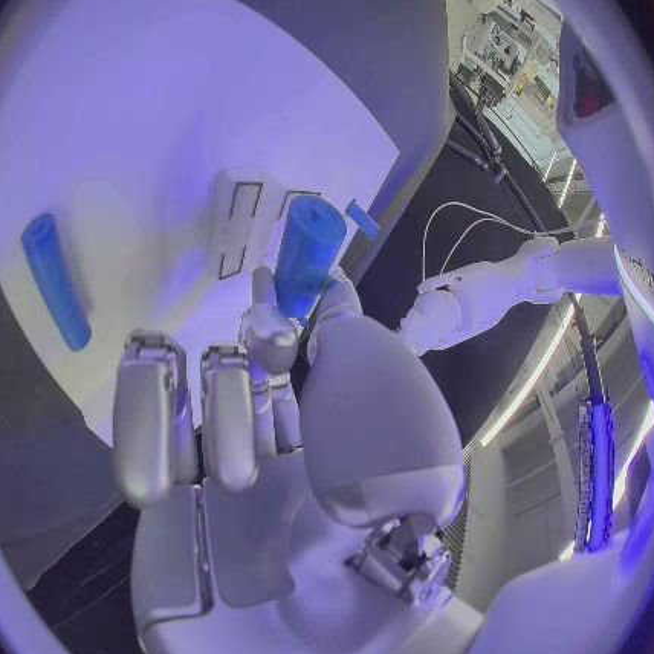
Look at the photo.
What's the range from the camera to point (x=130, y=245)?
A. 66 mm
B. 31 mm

A

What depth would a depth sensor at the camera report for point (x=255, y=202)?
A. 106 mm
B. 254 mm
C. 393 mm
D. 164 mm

A

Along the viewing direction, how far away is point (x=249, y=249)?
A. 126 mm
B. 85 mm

A

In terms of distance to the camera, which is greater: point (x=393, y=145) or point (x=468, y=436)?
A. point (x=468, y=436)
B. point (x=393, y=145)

A

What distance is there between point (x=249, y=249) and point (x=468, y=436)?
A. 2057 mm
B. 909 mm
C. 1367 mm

C

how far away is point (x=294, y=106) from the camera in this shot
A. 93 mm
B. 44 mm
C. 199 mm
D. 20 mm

A

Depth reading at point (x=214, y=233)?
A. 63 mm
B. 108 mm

B

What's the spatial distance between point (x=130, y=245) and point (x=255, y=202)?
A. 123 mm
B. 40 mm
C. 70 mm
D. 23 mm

C

